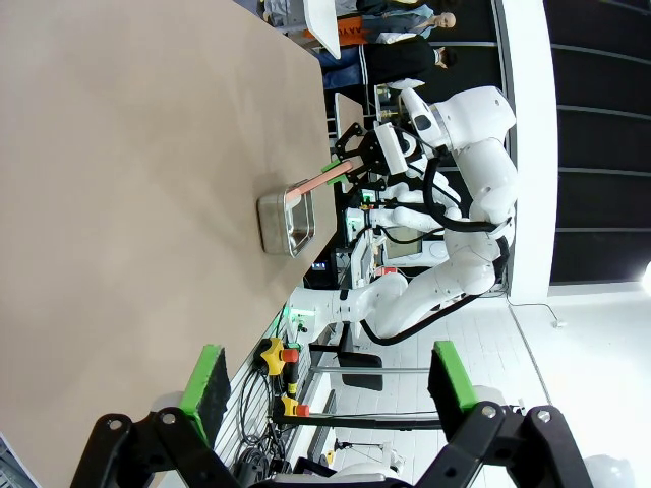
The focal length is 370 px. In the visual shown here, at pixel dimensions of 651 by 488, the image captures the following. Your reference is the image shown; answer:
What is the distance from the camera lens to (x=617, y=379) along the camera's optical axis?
247.8cm

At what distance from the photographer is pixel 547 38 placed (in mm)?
3172

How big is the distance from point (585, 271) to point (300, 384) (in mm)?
4328

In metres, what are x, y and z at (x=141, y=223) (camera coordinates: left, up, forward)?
(0.188, 0.028, 0.350)

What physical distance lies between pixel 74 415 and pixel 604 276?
5.305 metres

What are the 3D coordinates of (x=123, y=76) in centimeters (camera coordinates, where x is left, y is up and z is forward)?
(20.4, 17.6, 30.9)

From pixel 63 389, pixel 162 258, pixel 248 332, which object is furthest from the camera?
pixel 248 332

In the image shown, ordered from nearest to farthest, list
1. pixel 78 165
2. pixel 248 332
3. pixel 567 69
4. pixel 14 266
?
pixel 14 266
pixel 78 165
pixel 248 332
pixel 567 69

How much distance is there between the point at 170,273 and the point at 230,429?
54.1 centimetres

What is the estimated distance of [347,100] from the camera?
2267mm

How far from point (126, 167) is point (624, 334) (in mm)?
4486

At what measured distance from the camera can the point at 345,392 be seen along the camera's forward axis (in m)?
3.162

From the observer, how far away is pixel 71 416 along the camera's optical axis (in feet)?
0.774

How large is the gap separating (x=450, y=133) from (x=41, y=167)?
1.867 ft

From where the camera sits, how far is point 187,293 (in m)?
0.428

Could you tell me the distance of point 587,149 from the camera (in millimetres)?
3469

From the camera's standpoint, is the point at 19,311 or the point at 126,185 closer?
the point at 19,311

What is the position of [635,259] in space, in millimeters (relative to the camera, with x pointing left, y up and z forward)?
(-4120, -131, 3660)

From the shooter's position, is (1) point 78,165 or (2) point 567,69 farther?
(2) point 567,69

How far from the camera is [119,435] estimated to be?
3.32 inches

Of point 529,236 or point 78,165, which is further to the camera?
point 529,236

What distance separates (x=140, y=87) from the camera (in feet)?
1.108

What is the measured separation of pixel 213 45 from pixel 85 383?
1.564 ft
